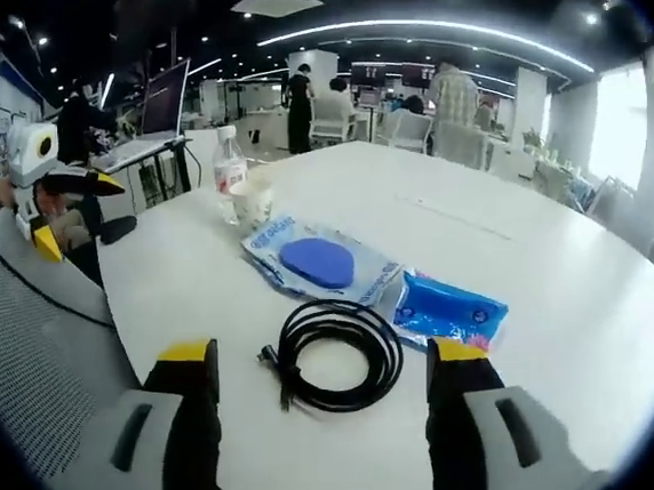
Need depth of the surface at 268,102 from the camera. Report lengths in m. Leave out the unit.
4.77
How far is the surface at 464,91 to the surface at 268,102 (m)? Leave out the unit.
4.54
What's the depth of the surface at 335,119 in this frame (m)? Leave out the unit.
2.75
Tell me the distance from the camera to the surface at 322,91. Report lengths in m. Leave out the unit.
2.75
distance from camera to the surface at 319,58 (m)? Leave out the unit.
4.10
What's the range from the camera to the surface at 237,292 (m)? Leave out the unit.
0.29
